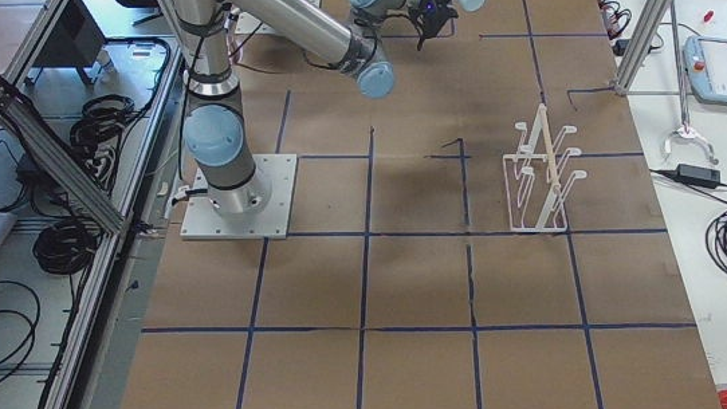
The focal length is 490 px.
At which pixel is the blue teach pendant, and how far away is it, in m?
(719, 71), 1.515 m
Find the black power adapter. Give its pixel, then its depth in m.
(692, 174), 1.332 m
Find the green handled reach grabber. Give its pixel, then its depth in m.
(686, 130), 1.412 m
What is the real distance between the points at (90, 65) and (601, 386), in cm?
261.9
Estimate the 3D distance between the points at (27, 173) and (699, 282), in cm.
245.3
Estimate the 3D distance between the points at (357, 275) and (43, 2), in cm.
144.6
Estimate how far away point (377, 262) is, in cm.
114.5
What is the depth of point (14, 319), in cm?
177.9
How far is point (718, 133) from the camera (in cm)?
142.9
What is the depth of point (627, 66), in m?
1.334
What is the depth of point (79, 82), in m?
2.381
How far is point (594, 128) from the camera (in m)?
1.341
